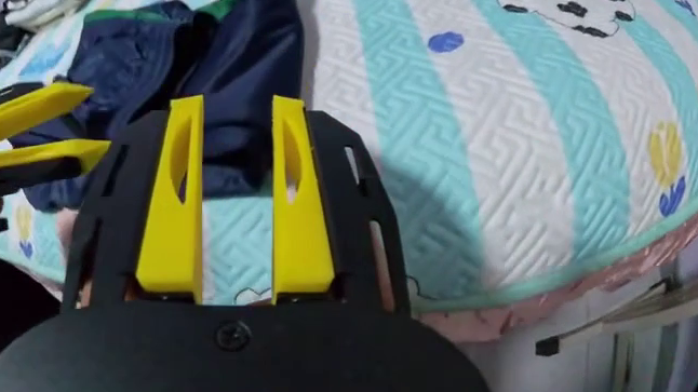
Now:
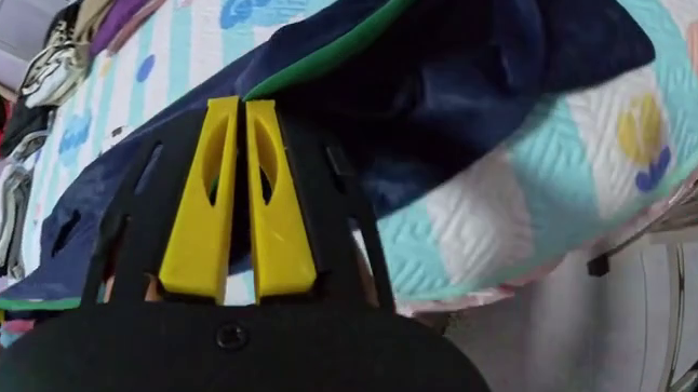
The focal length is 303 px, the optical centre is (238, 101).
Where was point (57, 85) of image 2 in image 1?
[45, 10]
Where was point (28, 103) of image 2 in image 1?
[8, 18]
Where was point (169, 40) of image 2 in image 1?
out of view
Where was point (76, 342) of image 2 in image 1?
on the gripper
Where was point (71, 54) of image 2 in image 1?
out of view
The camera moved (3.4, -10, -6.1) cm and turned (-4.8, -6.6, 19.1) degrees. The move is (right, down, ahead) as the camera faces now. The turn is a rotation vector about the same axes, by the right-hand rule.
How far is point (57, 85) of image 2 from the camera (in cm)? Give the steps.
In image 1: (45, 10)
Lens distortion: too large to triangulate
Estimated depth: about 91.6 cm
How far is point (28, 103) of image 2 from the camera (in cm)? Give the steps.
In image 1: (8, 18)
Lens distortion: too large to triangulate
Estimated depth: about 96.0 cm
